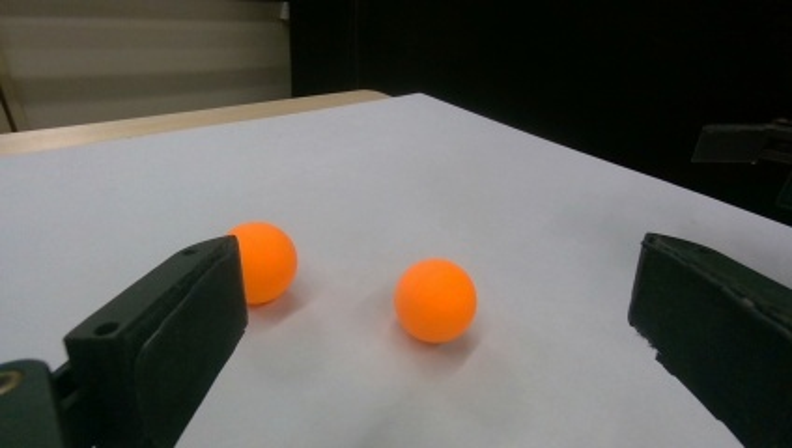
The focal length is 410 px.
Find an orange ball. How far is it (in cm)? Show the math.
Pixel: (436, 290)
Opposite edges: (435, 260), (435, 342)
Size in the image = 342 - 260 = 82 px
Actual size ~ 3.8 cm
Depth = focal length * actual size / size in the image = 410 * 3.8 / 82 = 19.0 cm
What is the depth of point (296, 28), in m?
1.271
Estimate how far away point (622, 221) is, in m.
0.354
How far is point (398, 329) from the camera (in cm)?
20.7
